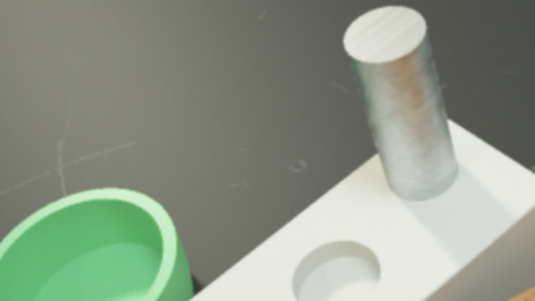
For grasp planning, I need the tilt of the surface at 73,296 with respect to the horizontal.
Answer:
0 deg.
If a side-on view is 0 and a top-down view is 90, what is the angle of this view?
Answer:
43 deg.
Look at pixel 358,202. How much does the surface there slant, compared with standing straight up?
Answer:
90 deg.
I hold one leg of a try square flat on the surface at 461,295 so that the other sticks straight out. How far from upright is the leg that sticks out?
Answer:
90 deg.
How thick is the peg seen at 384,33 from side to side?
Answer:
0.022 meters.
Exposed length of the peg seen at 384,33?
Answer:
0.056 meters.
